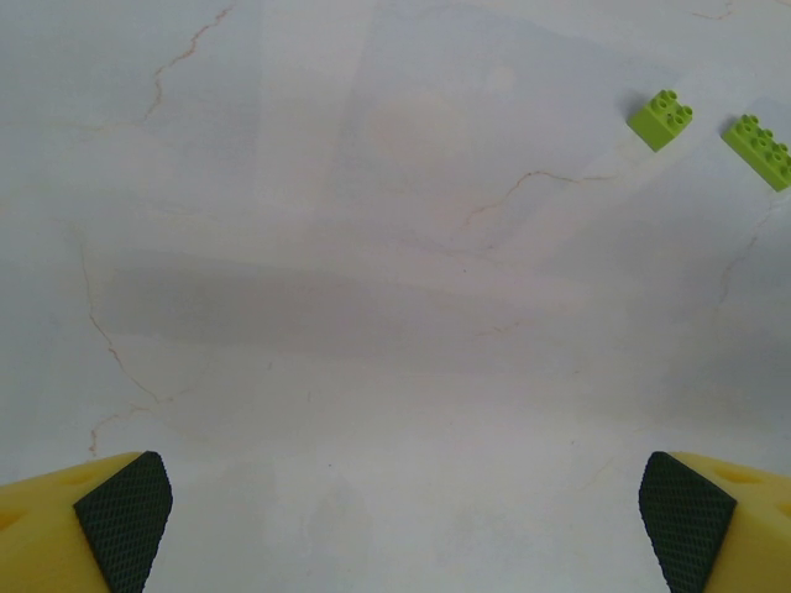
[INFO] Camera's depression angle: 63 degrees
